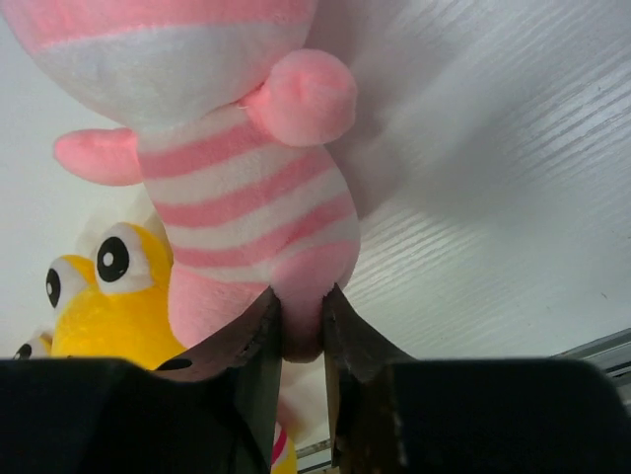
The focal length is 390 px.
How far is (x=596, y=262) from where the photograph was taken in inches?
6.36

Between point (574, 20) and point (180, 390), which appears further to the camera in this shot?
point (574, 20)

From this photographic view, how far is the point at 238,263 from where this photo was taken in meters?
0.146

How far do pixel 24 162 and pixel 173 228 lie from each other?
0.588ft

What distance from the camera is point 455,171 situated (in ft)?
0.544

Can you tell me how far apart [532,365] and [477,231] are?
15.0 cm

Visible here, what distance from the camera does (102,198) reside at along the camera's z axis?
24.5 cm

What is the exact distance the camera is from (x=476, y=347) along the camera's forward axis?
19.7cm

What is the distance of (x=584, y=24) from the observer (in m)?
0.132

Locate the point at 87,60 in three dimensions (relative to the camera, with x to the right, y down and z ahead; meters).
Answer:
(-0.063, -0.049, 0.105)

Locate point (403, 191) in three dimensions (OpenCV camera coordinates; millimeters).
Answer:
(39, -22, 177)

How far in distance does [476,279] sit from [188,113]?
143 millimetres

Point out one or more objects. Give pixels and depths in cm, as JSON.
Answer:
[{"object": "pink-striped toy", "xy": [247, 189], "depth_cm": 13.0}]

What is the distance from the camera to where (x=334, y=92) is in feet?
0.368

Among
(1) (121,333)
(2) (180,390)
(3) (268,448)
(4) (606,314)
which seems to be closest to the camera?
(2) (180,390)

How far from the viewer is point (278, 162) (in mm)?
130

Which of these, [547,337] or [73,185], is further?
[73,185]

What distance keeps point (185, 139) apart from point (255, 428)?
3.67 inches
